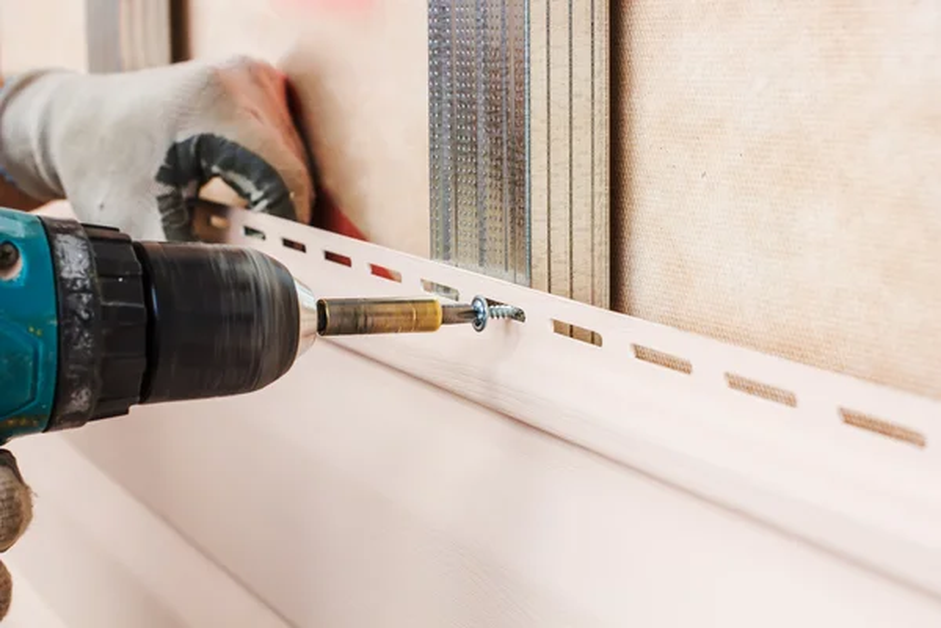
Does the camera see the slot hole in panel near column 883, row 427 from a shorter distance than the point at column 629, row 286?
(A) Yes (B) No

(A)

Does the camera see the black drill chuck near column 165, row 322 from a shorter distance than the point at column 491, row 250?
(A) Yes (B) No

(A)

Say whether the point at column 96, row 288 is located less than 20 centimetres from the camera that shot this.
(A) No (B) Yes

(A)

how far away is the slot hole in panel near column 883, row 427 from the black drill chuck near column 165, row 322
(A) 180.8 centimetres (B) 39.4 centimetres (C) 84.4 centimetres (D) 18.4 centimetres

(D)

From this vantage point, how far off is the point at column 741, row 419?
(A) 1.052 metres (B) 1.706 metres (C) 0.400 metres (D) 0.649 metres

(C)

